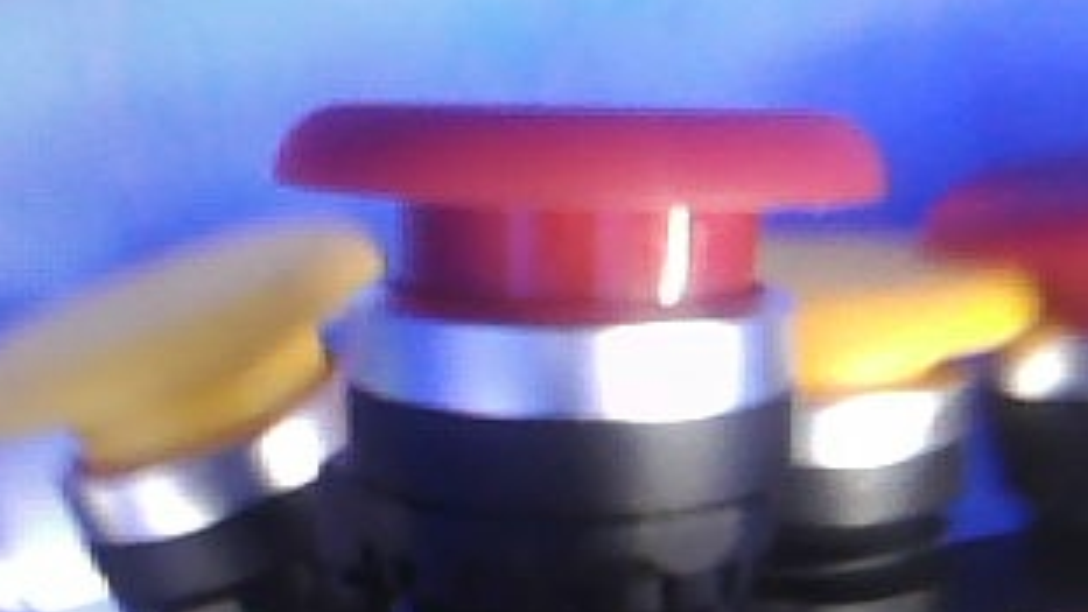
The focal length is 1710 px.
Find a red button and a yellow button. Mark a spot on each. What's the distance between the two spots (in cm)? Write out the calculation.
Red button: at (550, 215), depth ≈ 10.1 cm
Yellow button: at (187, 347), depth ≈ 15.3 cm
Difference in the image plane ≈ 3.3 cm
Depth difference = 15.3 − 10.1 = 5.2 cm
Distance = √(difference in the image plane² + depth difference²) = √(3.3² + 5.2²) = 6.2 cm
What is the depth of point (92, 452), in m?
0.16
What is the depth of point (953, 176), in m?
0.19
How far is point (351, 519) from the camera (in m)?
0.11
